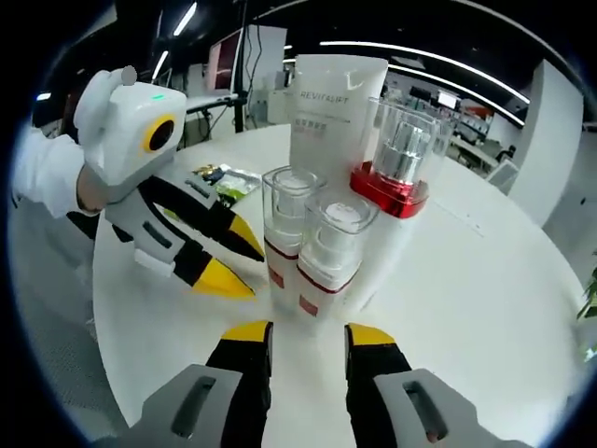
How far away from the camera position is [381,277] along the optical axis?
0.121m

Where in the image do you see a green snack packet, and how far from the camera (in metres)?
(220, 177), 0.323 metres

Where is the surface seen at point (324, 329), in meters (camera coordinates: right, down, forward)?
(0.012, 0.085, 0.158)

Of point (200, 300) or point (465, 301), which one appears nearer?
point (200, 300)

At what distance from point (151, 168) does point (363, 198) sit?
146 mm

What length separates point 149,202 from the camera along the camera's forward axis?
0.357 ft

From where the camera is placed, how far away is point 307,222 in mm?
91

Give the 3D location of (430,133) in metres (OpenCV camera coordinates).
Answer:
(0.051, -0.042, 0.065)

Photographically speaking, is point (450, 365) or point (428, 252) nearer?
point (450, 365)

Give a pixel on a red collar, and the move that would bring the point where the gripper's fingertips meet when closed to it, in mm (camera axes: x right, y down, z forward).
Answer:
(392, 194), offset (26, -73, -45)

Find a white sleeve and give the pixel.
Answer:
[46, 173]

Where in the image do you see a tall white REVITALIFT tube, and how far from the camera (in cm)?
(336, 107), 8.7 cm

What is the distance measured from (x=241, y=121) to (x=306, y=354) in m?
0.844

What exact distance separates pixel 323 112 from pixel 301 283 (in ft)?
0.315

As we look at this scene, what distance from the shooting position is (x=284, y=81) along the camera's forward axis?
3200mm

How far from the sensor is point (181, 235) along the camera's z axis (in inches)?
4.70

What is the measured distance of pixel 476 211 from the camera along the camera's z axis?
0.360 metres

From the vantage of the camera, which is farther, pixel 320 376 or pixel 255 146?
pixel 255 146

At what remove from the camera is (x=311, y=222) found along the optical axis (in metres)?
0.088

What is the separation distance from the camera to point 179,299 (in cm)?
15.8

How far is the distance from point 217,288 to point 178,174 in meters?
0.101
